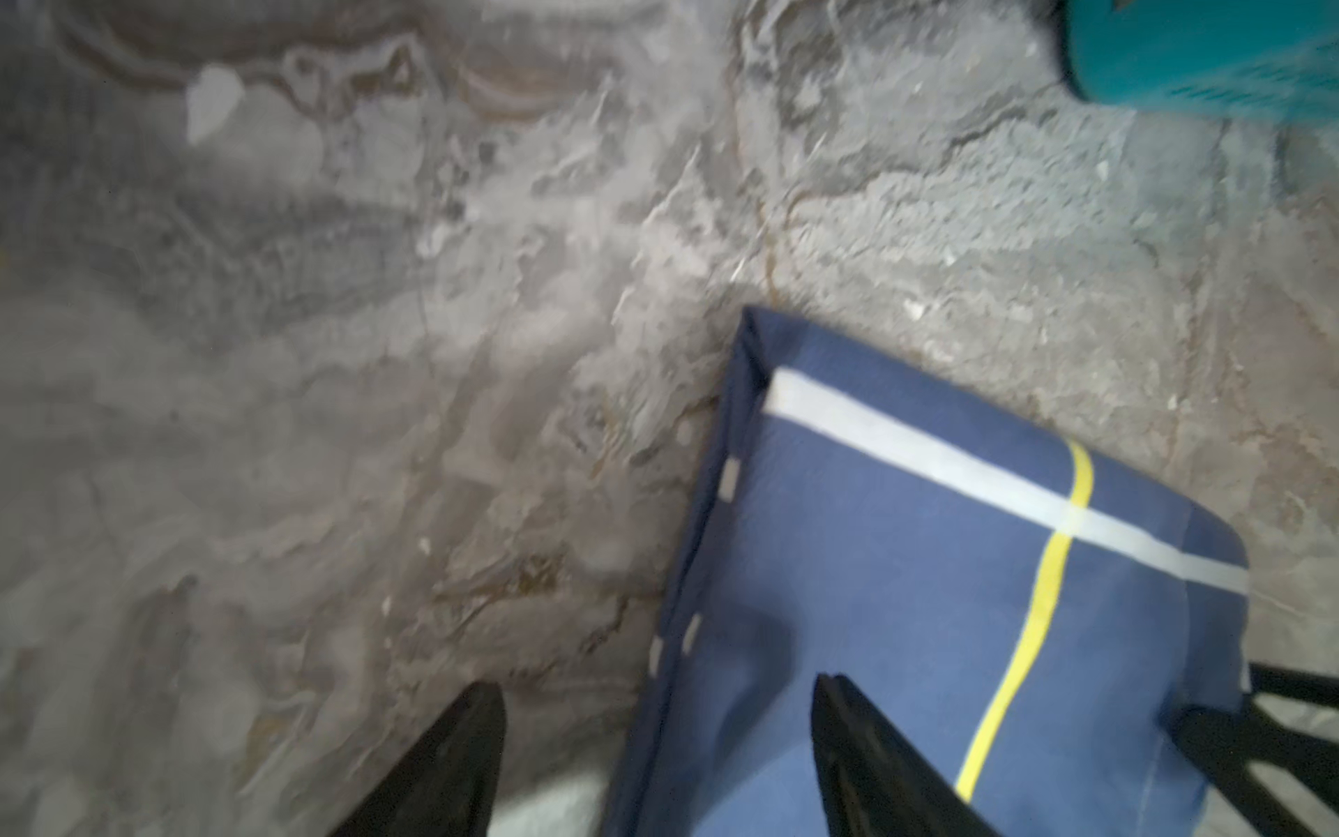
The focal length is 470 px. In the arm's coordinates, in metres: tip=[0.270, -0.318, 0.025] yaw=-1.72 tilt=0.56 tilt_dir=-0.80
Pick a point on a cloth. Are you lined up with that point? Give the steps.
Cloth: pixel (918, 547)
Spot straight below the gripper: (646, 667)
Error right in the picture ≈ 0.067 m
Error up in the picture ≈ 0.021 m
Picture right, in the arm's axes = (cos(yaw), sin(yaw)) = (cos(-1.72), sin(-1.72)) = (-0.149, -0.989)
Picture up, in the arm's axes = (-sin(yaw), cos(yaw)) = (0.989, -0.149)
Move = error right * picture right + error up * picture up = 0.067 * (-0.149, -0.989) + 0.021 * (0.989, -0.149) = (0.011, -0.069) m
Goal = tip + move = (0.270, -0.318) + (0.011, -0.069) = (0.281, -0.387) m
Length of the move = sqrt(0.011^2 + (-0.069)^2) = 0.070 m
Lined up (within 0.02 m)? 0.070 >= 0.02, so no
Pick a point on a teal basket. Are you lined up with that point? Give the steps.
Teal basket: pixel (1201, 56)
Spot straight below the gripper: (646, 667)
Error right in the picture ≈ 0.132 m
Error up in the picture ≈ 0.133 m
Picture right, in the arm's axes = (cos(yaw), sin(yaw)) = (cos(-1.72), sin(-1.72)) = (-0.149, -0.989)
Picture up, in the arm's axes = (-sin(yaw), cos(yaw)) = (0.989, -0.149)
Move = error right * picture right + error up * picture up = 0.132 * (-0.149, -0.989) + 0.133 * (0.989, -0.149) = (0.112, -0.150) m
Goal = tip + move = (0.270, -0.318) + (0.112, -0.150) = (0.382, -0.468) m
Length of the move = sqrt(0.112^2 + (-0.150)^2) = 0.187 m
Lined up (within 0.02 m)? 0.187 >= 0.02, so no
